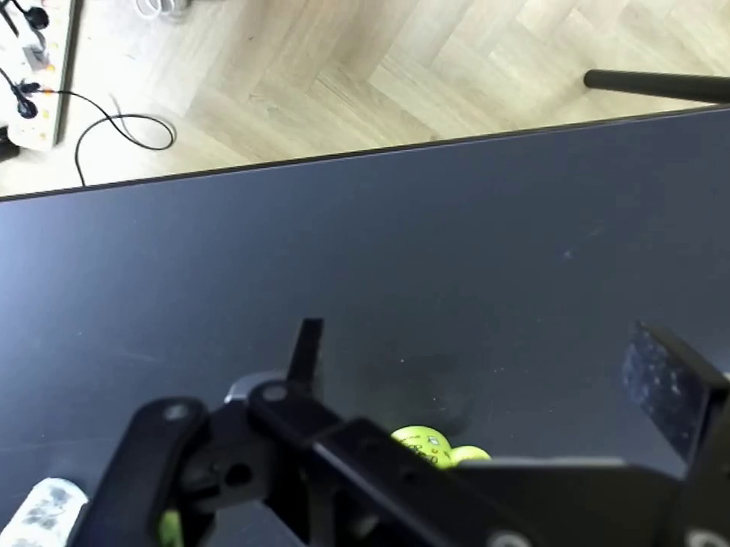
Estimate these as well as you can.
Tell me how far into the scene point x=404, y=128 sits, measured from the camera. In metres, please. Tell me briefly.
The depth of point x=404, y=128 is 1.322 metres.
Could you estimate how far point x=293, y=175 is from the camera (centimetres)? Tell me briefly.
In this image, the depth of point x=293, y=175 is roughly 48.6 centimetres.
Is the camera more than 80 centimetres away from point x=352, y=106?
Yes
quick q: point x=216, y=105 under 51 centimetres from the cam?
No
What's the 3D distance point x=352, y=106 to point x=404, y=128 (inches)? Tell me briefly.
Measured in 3D, the distance from point x=352, y=106 to point x=404, y=128 is 5.3 inches.
